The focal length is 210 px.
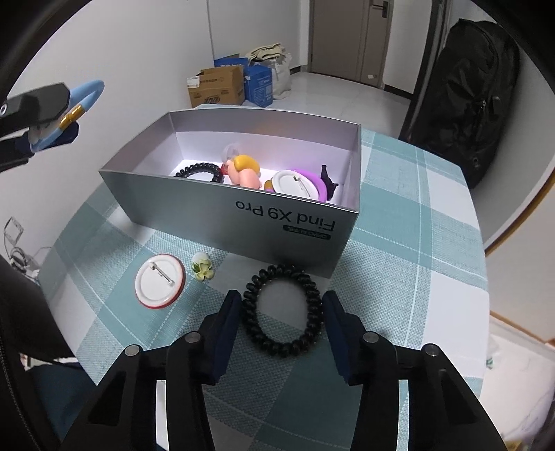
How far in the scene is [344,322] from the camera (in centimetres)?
8.7

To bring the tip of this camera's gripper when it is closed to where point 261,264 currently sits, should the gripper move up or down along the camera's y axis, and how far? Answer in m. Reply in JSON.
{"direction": "up", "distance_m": 0.020}

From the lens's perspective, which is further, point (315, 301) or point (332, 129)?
point (332, 129)

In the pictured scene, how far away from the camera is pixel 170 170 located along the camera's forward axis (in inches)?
7.71

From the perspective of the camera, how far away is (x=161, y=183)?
0.331ft

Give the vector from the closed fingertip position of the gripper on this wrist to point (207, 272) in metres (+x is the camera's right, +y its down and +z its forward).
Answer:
(-0.051, -0.015, 0.004)

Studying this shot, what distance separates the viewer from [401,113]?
4.367 feet

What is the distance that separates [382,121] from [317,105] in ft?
1.540

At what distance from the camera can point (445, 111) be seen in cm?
26.3

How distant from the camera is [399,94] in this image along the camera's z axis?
1.638 m

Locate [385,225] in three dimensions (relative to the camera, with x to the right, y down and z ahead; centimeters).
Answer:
(8.3, -1.2, 15.8)

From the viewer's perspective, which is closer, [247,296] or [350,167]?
[247,296]

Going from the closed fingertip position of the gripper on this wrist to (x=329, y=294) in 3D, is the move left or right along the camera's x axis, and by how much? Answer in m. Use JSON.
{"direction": "right", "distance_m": 0.024}

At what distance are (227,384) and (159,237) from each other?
12.1cm

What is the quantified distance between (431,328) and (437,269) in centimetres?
4.9

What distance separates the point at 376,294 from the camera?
12.6 centimetres

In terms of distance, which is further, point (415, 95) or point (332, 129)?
point (415, 95)

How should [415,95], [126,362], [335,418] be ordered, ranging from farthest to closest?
1. [415,95]
2. [335,418]
3. [126,362]

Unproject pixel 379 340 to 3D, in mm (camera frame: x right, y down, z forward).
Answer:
(38, 39, 71)

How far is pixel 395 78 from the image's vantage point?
1525 mm

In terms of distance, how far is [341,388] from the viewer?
3.72 inches

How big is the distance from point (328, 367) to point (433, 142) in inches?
18.15

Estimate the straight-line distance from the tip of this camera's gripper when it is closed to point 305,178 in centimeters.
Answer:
9.8

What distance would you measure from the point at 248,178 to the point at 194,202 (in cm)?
6.7

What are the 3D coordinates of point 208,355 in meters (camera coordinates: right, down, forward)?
(-0.027, 0.042, 0.067)

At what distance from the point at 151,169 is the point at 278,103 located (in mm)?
1424

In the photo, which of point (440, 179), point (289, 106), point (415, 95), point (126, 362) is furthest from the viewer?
point (289, 106)
